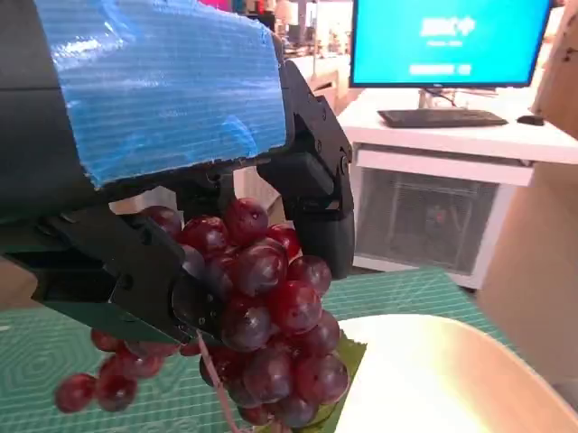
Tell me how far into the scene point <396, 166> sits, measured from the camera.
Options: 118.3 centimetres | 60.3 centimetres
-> 118.3 centimetres
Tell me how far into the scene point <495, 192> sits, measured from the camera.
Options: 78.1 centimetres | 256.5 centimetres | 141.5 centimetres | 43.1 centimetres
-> 141.5 centimetres
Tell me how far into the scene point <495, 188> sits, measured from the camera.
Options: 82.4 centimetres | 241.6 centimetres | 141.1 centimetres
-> 141.1 centimetres
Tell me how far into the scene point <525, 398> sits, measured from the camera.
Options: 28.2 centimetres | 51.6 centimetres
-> 28.2 centimetres
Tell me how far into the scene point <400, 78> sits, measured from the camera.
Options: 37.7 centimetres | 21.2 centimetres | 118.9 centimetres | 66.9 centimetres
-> 118.9 centimetres
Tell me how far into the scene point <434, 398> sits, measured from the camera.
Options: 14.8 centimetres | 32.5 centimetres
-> 32.5 centimetres
